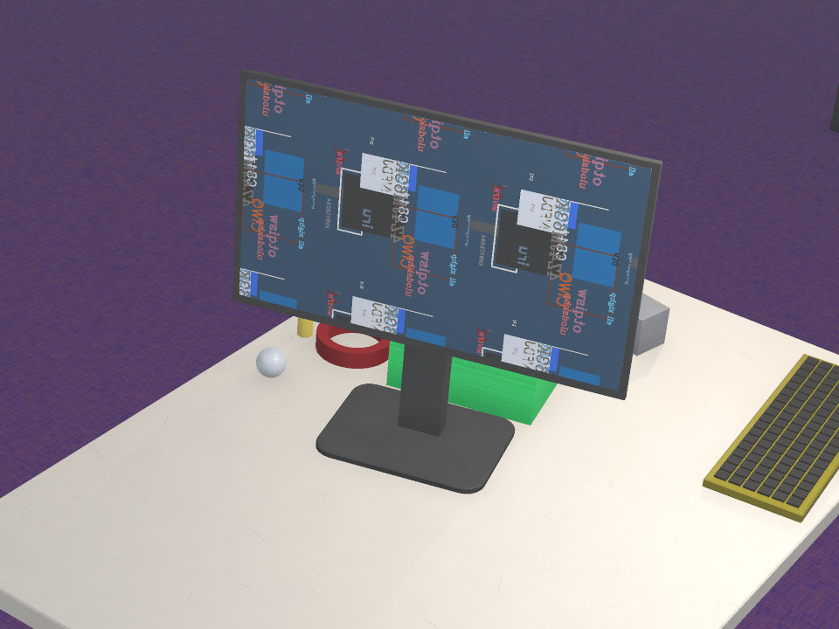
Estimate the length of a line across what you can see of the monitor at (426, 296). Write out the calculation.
Real size ≈ 50.7 cm
Edge pixels: (234, 254), (634, 343)
Size in pixels = sqrt((634 - 234)^2 + (343 - 254)^2) = 410 px
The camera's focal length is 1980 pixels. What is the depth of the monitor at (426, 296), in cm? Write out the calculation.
Depth = focal length * real size / size in pixels = 1980 * 50.7 / 410 = 244.8 cm
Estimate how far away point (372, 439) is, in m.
2.47
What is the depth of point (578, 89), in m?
5.39
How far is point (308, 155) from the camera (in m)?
2.34
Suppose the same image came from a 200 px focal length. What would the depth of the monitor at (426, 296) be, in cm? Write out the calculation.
Depth = focal length * real size / size in pixels = 200 * 50.7 / 410 = 24.7 cm
